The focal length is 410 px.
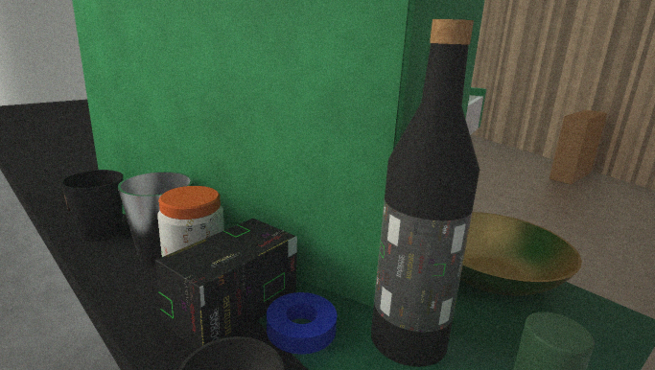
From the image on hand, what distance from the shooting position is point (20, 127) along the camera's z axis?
116.6cm

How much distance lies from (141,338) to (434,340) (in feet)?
0.93

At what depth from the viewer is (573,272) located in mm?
465

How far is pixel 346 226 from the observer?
0.46 meters

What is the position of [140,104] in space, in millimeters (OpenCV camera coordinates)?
(-259, -112, 564)

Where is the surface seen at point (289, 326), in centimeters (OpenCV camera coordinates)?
(-3.7, 13.8, 40.3)

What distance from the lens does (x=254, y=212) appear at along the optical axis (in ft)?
1.70

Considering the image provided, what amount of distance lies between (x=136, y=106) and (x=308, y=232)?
0.31m

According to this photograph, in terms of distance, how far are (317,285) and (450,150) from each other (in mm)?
252

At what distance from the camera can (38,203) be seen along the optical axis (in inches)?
27.06

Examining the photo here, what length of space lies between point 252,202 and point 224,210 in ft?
0.17

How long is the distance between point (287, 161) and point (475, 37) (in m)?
0.34

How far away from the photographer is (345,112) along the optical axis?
415mm

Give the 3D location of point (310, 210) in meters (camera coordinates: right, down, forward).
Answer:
(-0.020, 0.029, 0.473)

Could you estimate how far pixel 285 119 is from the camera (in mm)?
453

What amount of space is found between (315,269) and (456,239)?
0.20m

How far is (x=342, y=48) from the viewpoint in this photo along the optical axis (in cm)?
39.7

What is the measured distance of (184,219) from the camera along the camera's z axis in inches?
17.29
